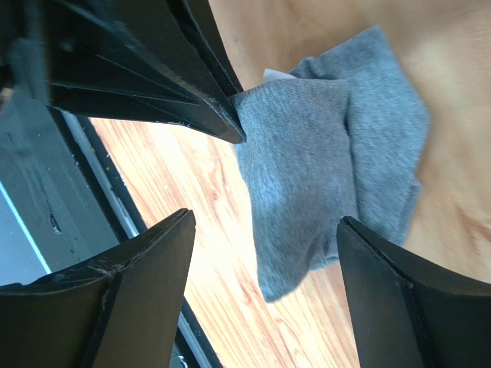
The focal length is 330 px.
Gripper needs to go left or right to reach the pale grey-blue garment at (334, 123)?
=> right
